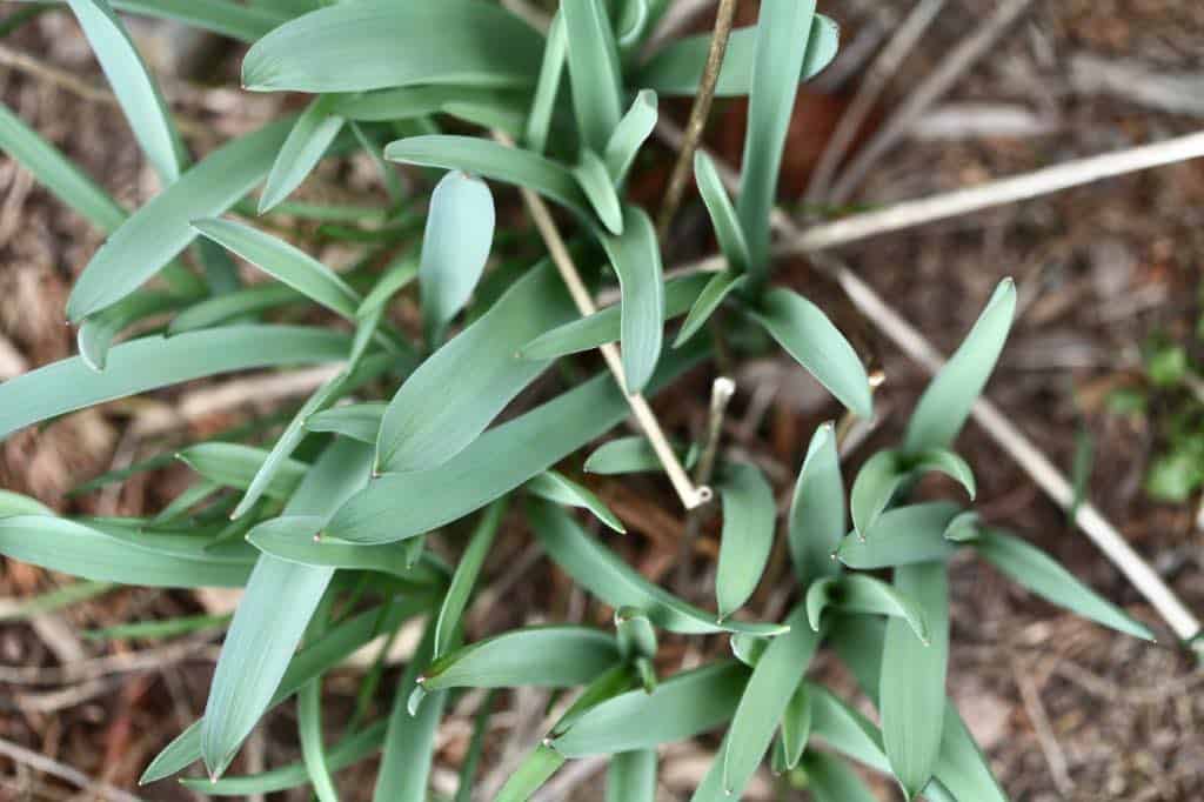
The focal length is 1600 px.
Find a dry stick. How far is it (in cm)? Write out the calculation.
Position in the image: (608, 348)
Opposite edges: (496, 132), (691, 507)
Apparent span = √((691 − 496)² + (507 − 132)²) = 423 px
Actual span ≈ 14.3 cm
Depth = focal length × actual span ÷ apparent span = 1600 × 14.3 ÷ 423 = 54.1 cm
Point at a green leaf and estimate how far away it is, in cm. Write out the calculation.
Position in the image: (489, 462)
Opposite edges: (334, 535), (699, 354)
Apparent span = √((699 − 334)² + (535 − 354)²) = 407 px
Actual span ≈ 13.0 cm
Depth = focal length × actual span ÷ apparent span = 1600 × 13.0 ÷ 407 = 51.1 cm
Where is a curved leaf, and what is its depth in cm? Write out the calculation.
Position in the image: (621, 577)
Opposite edges: (528, 514), (778, 633)
Apparent span = √((778 − 528)² + (633 − 514)²) = 277 px
Actual span ≈ 9.3 cm
Depth = focal length × actual span ÷ apparent span = 1600 × 9.3 ÷ 277 = 53.7 cm
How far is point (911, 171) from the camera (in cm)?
70.2
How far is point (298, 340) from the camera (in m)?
0.547
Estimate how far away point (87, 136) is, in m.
0.701
